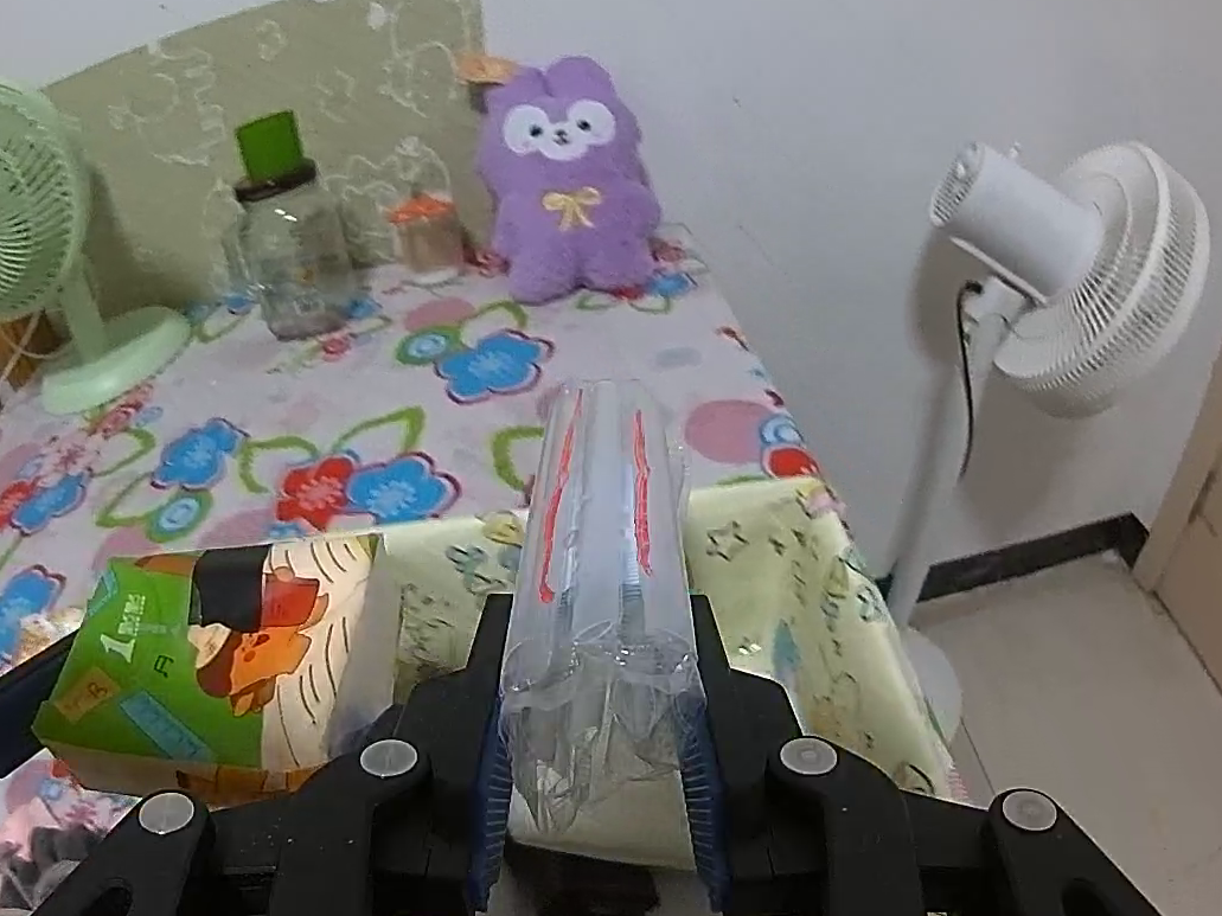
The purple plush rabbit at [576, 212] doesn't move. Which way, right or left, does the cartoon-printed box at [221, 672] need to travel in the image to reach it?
right
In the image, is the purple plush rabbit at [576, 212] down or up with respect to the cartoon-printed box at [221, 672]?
up
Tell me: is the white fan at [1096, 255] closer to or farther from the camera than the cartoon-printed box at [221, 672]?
farther
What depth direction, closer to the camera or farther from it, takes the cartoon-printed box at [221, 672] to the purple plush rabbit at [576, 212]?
farther
